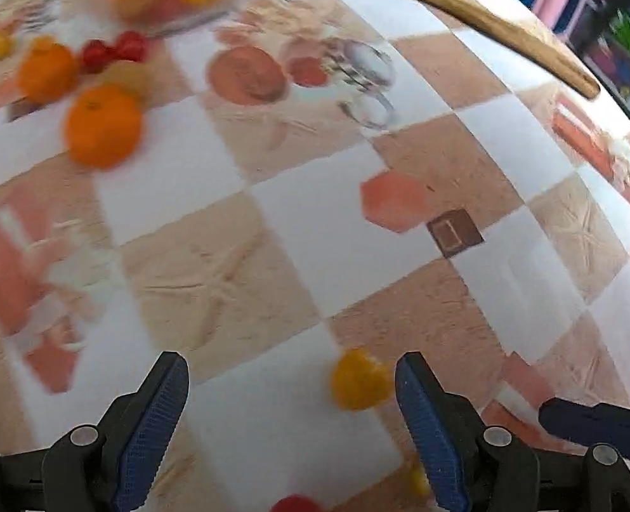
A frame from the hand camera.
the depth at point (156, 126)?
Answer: About 17.6 cm.
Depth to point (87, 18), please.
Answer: About 20.7 cm.
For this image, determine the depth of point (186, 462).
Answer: About 12.3 cm.
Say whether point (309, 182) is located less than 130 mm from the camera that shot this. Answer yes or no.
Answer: No.
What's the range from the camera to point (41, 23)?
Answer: About 20.3 cm.
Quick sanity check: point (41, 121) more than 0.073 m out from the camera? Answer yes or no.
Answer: Yes.
